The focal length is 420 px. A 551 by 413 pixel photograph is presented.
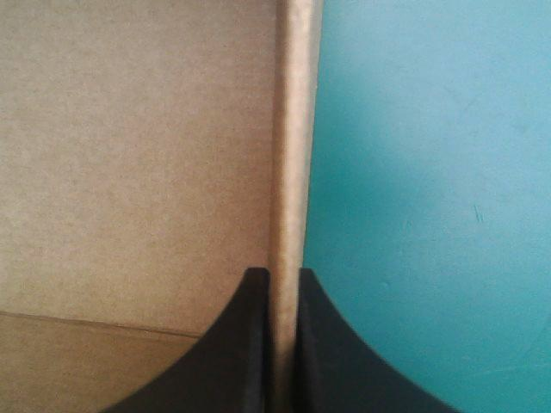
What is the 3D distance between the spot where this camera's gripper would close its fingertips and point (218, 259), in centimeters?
6.2

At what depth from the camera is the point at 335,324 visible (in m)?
0.088

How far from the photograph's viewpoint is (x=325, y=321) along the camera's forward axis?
8.9 cm

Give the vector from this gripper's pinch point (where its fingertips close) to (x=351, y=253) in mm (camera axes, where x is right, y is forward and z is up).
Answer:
(31, 58, 4)

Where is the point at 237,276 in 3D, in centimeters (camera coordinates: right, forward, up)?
(-1.6, 17.9, -3.8)

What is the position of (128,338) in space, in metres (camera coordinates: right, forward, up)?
(-0.064, 0.188, -0.067)

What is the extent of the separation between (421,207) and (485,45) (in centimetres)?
6.5

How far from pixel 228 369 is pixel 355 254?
116mm

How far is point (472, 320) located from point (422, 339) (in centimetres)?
2.2

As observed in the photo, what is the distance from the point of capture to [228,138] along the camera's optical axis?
0.561 ft

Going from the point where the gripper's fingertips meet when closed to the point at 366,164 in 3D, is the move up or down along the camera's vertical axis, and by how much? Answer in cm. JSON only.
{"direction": "up", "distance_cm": 4.1}

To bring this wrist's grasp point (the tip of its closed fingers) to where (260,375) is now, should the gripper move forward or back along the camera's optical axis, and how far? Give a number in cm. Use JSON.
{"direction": "back", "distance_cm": 4.9}

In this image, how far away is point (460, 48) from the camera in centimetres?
15.8

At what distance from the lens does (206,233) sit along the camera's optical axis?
0.585ft

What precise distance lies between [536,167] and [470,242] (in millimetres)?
37

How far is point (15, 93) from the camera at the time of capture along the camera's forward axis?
18.0 cm

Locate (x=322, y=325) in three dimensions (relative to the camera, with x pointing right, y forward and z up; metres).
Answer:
(0.010, 0.087, -0.028)

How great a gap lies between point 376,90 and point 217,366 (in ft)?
0.409

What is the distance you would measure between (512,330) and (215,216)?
0.433ft

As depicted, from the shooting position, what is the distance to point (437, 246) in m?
0.175

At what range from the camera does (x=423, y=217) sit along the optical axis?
17.3 cm

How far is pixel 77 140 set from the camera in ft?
0.589
